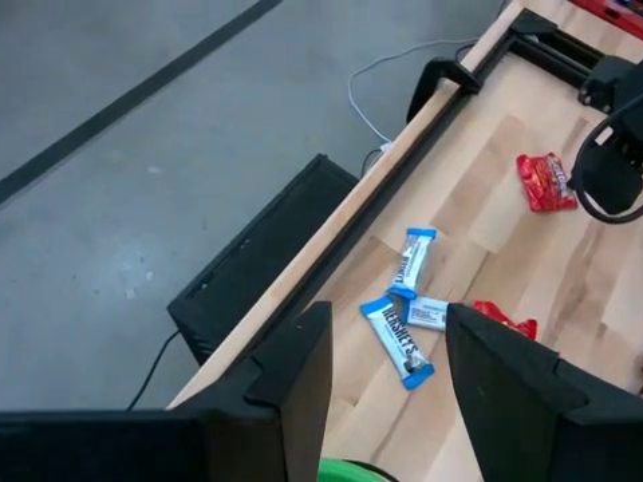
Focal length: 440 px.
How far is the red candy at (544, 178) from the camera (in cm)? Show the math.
True size ≈ 7.2 cm
Edge pixels: (538, 157), (554, 209)
Size in pixels = √((554 − 538)² + (209 − 157)²) = 54 px
Depth = focal length × true size / size in pixels = 440 × 7.2 / 54 = 58.7 cm
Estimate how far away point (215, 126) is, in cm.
155.3
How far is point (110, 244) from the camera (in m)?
1.320
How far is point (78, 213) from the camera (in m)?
1.353
